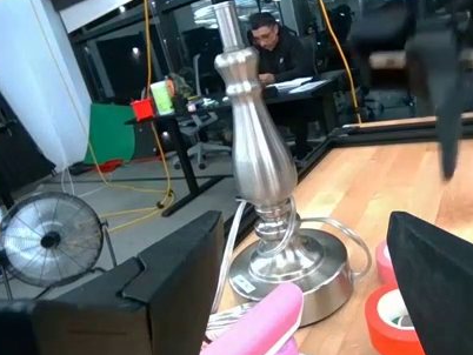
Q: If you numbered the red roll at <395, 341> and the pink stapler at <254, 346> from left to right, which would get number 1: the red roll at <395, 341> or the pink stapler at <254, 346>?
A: The pink stapler
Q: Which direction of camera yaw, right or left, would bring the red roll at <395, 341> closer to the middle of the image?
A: Right
